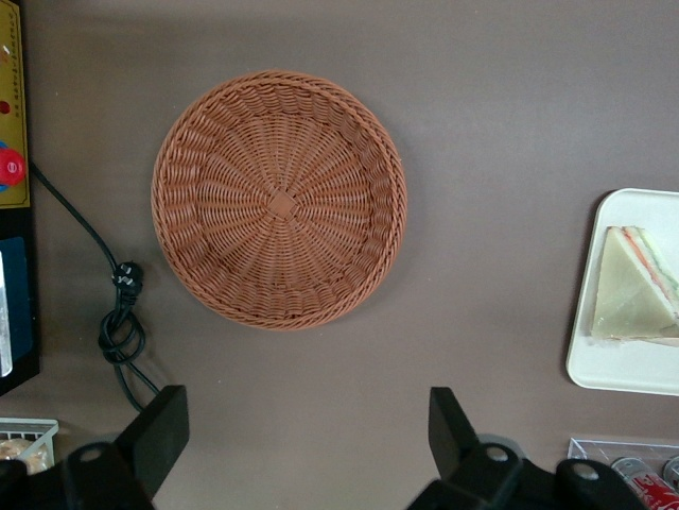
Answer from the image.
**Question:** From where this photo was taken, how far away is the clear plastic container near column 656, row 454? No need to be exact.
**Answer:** Approximately 570 mm

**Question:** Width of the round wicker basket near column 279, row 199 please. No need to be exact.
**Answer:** Approximately 289 mm

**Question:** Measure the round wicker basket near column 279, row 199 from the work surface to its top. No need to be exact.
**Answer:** Approximately 57 mm

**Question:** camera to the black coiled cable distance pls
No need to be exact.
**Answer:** Approximately 554 mm

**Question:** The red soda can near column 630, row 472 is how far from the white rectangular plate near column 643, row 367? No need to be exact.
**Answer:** Approximately 147 mm

